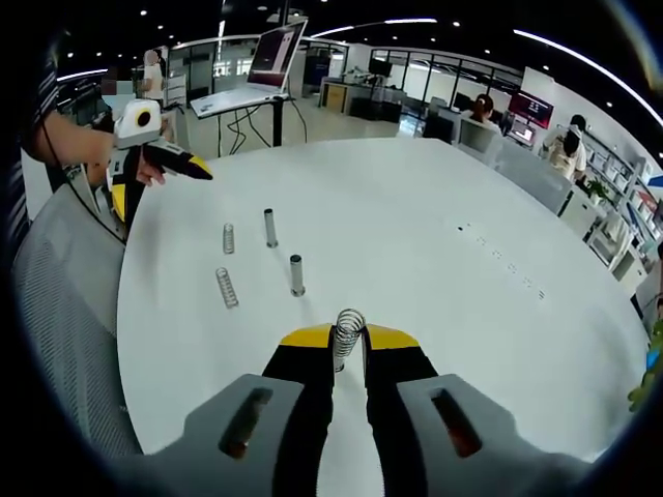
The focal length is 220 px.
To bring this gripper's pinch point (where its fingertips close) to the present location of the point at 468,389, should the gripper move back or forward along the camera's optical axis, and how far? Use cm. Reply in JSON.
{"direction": "back", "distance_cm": 7.8}

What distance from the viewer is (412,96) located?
4.50 m

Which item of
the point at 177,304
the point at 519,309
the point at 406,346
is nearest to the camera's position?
the point at 406,346

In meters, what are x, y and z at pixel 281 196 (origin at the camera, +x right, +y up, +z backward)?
(-0.119, 0.084, -0.421)

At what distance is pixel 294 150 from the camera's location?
0.62m

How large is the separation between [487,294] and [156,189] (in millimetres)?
728

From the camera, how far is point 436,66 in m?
3.76

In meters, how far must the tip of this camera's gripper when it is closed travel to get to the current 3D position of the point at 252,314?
0.14

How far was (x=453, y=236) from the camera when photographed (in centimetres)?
40.1

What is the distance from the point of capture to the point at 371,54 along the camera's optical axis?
4.21 meters

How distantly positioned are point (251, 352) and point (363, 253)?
20.9 centimetres

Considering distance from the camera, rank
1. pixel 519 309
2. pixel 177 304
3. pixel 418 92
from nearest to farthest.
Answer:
pixel 177 304 < pixel 519 309 < pixel 418 92

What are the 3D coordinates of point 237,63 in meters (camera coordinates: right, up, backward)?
(-2.333, 3.945, -3.355)

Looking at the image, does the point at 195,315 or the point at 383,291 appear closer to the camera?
the point at 195,315

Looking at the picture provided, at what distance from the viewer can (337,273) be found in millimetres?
287

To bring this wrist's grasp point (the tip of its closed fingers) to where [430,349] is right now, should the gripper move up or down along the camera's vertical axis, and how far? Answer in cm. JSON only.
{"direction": "down", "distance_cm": 6.5}

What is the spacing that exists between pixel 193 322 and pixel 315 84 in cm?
592.3

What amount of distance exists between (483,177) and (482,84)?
4.91 meters

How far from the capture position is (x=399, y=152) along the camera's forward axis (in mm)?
721

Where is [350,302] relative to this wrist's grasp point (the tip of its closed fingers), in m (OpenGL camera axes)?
(0.007, -0.015, -0.128)

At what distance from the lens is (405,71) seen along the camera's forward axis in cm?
426.9

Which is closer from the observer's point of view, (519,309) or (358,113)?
(519,309)

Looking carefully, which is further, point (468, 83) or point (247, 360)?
point (468, 83)

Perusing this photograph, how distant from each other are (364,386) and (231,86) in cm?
560.9

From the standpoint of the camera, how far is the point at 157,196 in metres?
0.37

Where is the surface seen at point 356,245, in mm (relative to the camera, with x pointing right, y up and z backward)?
(24, -11, -338)

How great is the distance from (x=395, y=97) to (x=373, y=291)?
17.879 ft
